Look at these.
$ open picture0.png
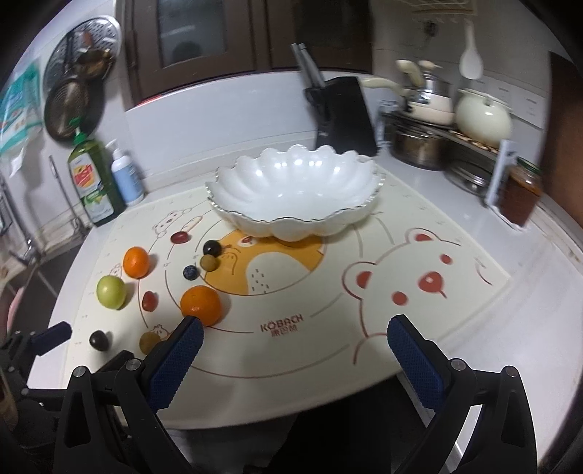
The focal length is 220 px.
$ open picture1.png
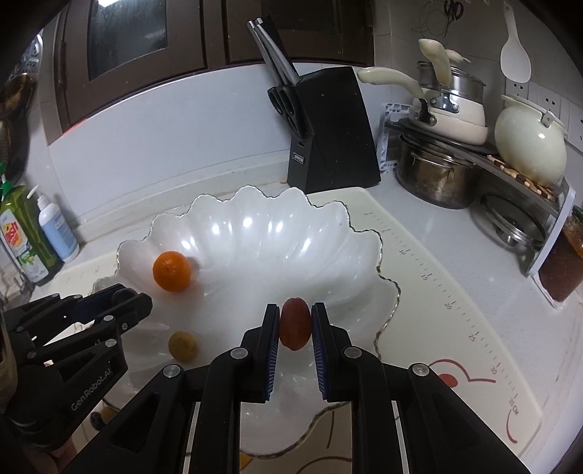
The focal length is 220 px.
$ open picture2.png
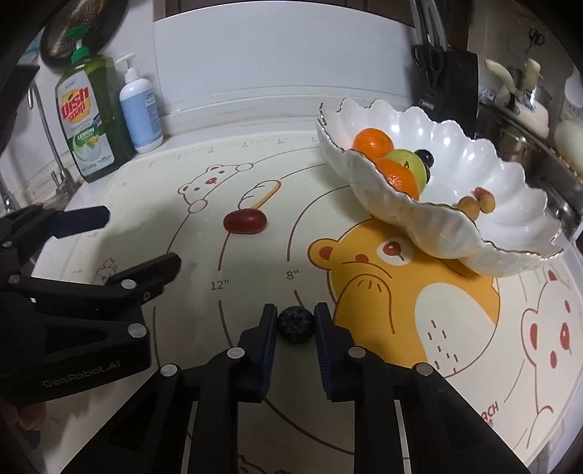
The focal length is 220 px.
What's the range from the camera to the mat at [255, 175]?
0.235 metres
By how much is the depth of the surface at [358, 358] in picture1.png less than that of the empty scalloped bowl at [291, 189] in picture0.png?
0.358 metres
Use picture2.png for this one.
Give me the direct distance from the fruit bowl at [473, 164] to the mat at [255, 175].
0.304 metres
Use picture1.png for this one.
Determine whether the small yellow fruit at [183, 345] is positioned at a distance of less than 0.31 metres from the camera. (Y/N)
Y
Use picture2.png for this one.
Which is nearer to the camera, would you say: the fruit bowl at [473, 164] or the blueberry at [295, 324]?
the blueberry
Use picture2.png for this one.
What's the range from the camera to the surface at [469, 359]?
0.106 metres
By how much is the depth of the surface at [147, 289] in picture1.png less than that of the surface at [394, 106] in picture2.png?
0.169 metres
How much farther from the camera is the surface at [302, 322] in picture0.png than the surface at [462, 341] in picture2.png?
0.112 metres
